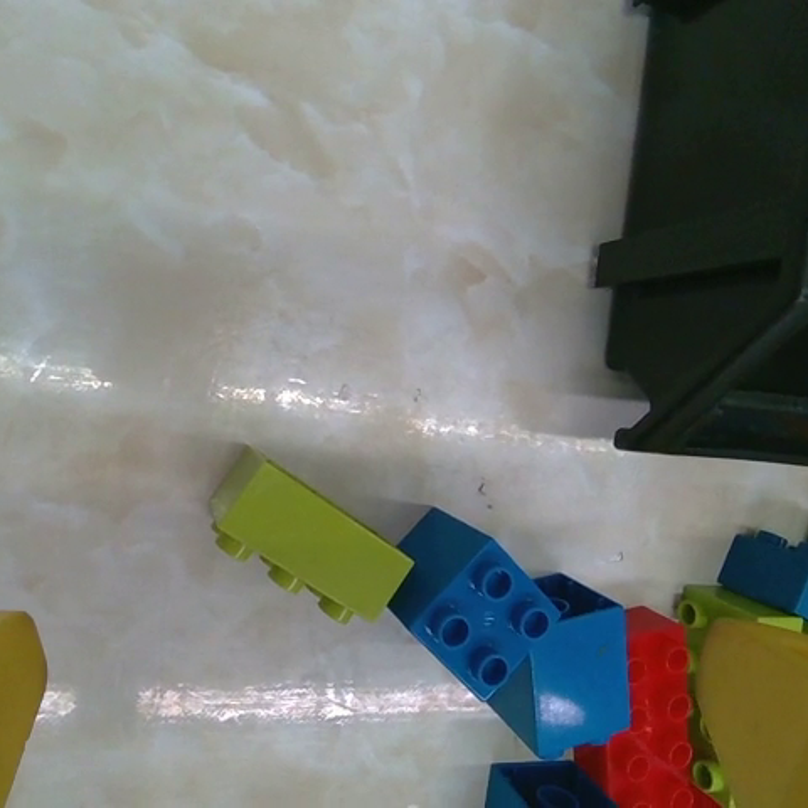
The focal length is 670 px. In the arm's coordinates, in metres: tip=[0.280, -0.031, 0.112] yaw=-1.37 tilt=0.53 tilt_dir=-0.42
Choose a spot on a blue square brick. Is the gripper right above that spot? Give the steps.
Blue square brick: pixel (558, 783)
Spot straight below the gripper: (279, 543)
Gap right in the image ~ 0.097 m
Gap up in the image ~ -0.091 m
Image right, in the arm's axes = (cos(yaw), sin(yaw)) = (cos(-1.37), sin(-1.37)) = (0.199, -0.980)
Image up, in the arm's axes = (-sin(yaw), cos(yaw)) = (0.980, 0.199)
Move = gap right * image right + gap up * image up = 0.097 * (0.199, -0.980) + (-0.091) * (0.980, 0.199) = (-0.070, -0.113) m
New position = tip + move = (0.280, -0.031) + (-0.070, -0.113) = (0.210, -0.144) m
Length of the move = sqrt((-0.070)**2 + (-0.113)**2) = 0.133 m
Lined up (within 0.02 m)? 0.133 >= 0.02, so no
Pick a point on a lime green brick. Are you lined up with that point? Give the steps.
Lime green brick: pixel (270, 514)
Spot straight below the gripper: (279, 543)
Gap right in the image ~ -0.003 m
Gap up in the image ~ 0.007 m
Image right, in the arm's axes = (cos(yaw), sin(yaw)) = (cos(-1.37), sin(-1.37)) = (0.199, -0.980)
Image up, in the arm's axes = (-sin(yaw), cos(yaw)) = (0.980, 0.199)
Move = gap right * image right + gap up * image up = -0.003 * (0.199, -0.980) + 0.007 * (0.980, 0.199) = (0.006, 0.004) m
New position = tip + move = (0.280, -0.031) + (0.006, 0.004) = (0.286, -0.027) m
Length of the move = sqrt(0.006**2 + 0.004**2) = 0.007 m
Lined up (within 0.02 m)? 0.007 < 0.02, so yes
